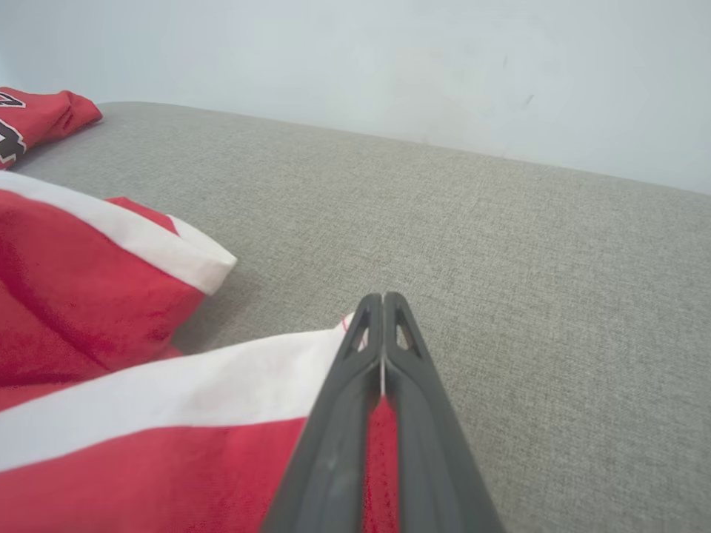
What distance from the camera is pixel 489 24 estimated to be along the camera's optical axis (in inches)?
13.75

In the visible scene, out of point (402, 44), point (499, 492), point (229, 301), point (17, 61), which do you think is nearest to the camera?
point (499, 492)

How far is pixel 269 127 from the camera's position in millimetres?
368

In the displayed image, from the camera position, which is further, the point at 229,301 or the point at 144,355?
the point at 229,301

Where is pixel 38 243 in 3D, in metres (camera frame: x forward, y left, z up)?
(0.124, 0.101, 0.007)

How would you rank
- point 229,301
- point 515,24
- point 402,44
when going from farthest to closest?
1. point 402,44
2. point 515,24
3. point 229,301

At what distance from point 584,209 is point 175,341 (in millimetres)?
243

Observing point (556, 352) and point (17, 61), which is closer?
point (556, 352)

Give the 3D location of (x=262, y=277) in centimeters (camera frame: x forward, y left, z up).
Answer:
(19.4, 4.7, -0.6)

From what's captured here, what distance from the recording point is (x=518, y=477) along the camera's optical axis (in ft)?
0.381

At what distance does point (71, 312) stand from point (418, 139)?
1.386ft

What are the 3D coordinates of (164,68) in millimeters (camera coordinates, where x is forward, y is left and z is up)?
(607, 305, 319)

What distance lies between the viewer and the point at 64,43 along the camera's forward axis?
2.260ft

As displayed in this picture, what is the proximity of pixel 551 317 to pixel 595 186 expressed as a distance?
0.492 feet

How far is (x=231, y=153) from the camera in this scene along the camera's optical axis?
1.014 ft

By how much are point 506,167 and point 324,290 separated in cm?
19.1

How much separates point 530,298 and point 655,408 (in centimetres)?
6.5

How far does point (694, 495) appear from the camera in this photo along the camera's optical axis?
0.104m

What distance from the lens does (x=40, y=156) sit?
345 millimetres

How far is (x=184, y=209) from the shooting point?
24.7 cm

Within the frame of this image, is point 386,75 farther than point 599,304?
Yes

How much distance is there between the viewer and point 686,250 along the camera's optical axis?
0.606ft

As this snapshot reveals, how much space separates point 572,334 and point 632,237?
93 millimetres
